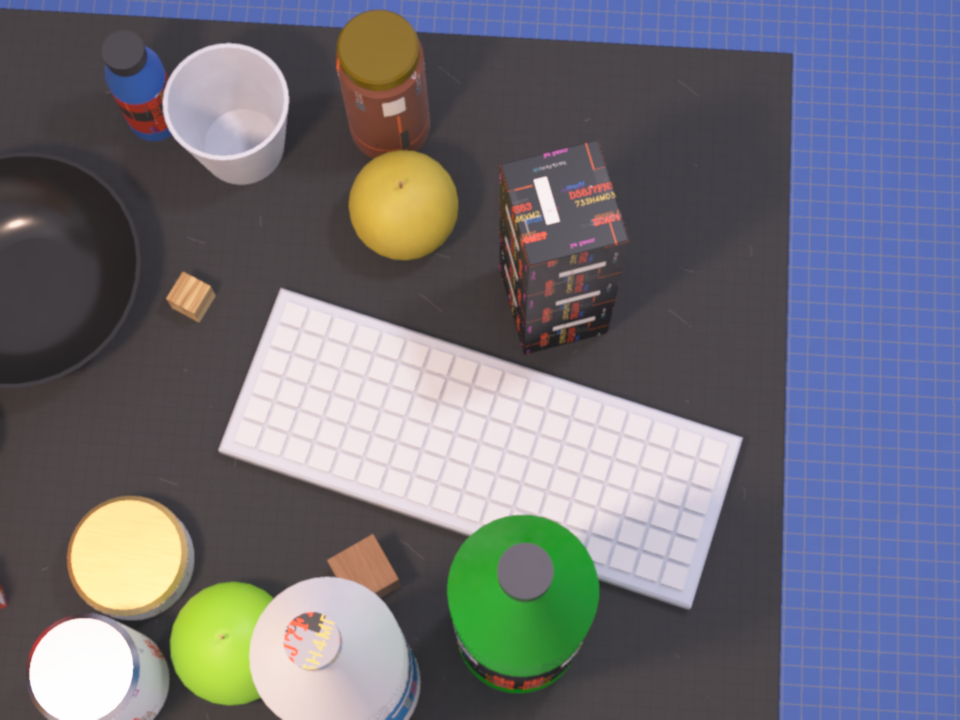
Q: For this photo, is point [885, 601] or the can at [130, 558] closer to the camera?
A: the can at [130, 558]
Q: How far from the cup at [229, 111] is the can at [130, 558] (meters)? Roughly is fine.
A: 0.4 meters
Q: distance camera point [824, 23]
Report lengths in meters. Roughly is fine.
A: 2.3 meters
Q: How far away from the viewer does the jar at [383, 83] sit (meters)? Roughly is fine.
A: 1.2 meters
